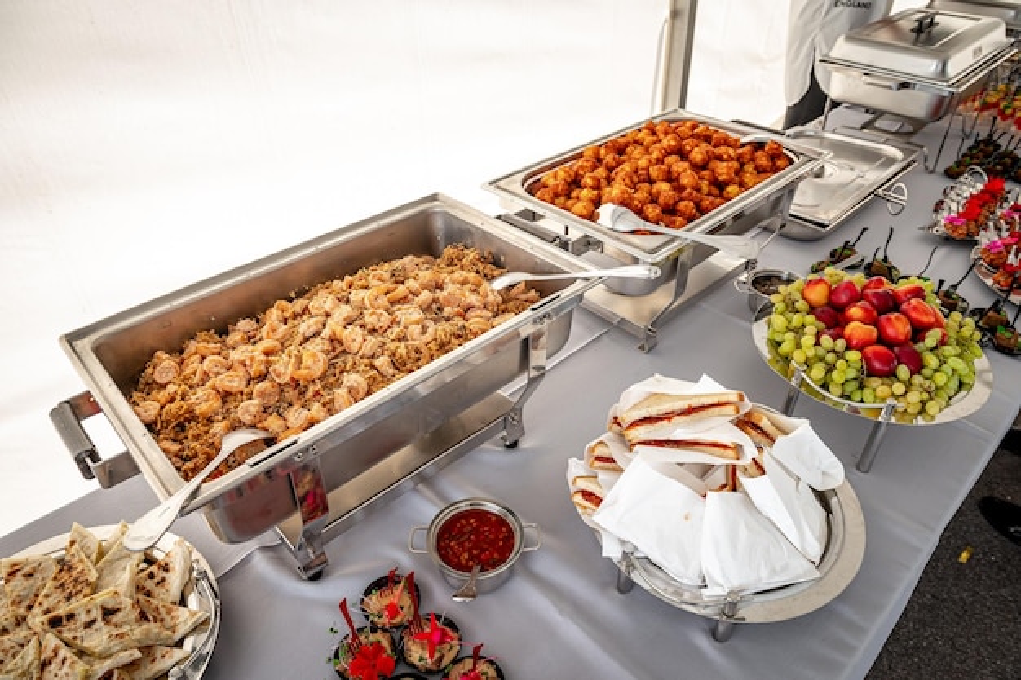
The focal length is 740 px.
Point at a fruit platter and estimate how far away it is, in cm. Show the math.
Position in the image: (875, 348)
Edges: (759, 315), (990, 380)
Apparent span = sqrt((990 - 759)^2 + (380 - 315)^2) = 240 px
Physical span ≈ 32.5 cm
Depth = focal length * physical span / apparent span = 740 * 32.5 / 240 = 100.2 cm
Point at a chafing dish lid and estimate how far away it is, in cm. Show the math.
Position in the image: (922, 44)
Edges: (822, 59), (1008, 39)
Apparent span = sqrt((1008 - 822)^2 + (59 - 39)^2) = 187 px
Physical span ≈ 42.8 cm
Depth = focal length * physical span / apparent span = 740 * 42.8 / 187 = 169.4 cm
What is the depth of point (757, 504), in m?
0.770
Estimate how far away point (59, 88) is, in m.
0.937
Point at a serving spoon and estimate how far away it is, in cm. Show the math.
Position in the image: (583, 274)
Edges: (490, 281), (659, 269)
Apparent span = sqrt((659 - 490)^2 + (281 - 269)^2) = 169 px
Physical span ≈ 22.3 cm
Depth = focal length * physical span / apparent span = 740 * 22.3 / 169 = 97.6 cm
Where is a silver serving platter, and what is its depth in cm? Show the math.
Position in the image: (875, 410)
Edges: (762, 359), (982, 405)
Apparent span = sqrt((982 - 762)^2 + (405 - 359)^2) = 225 px
Physical span ≈ 29.4 cm
Depth = focal length * physical span / apparent span = 740 * 29.4 / 225 = 96.7 cm
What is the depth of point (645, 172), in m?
1.329
